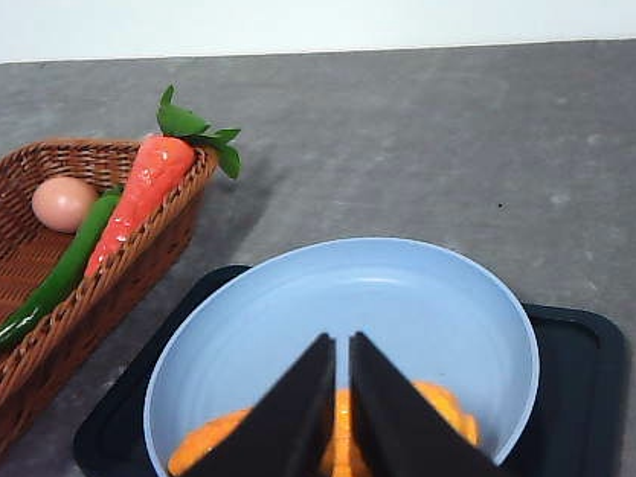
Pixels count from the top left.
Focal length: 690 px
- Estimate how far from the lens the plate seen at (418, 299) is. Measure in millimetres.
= 399
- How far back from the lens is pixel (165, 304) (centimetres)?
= 47.0
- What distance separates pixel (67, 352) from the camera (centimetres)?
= 40.8
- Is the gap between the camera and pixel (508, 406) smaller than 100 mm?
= Nope.
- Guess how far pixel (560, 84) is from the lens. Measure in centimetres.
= 60.0
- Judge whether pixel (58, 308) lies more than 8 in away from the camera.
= Yep.
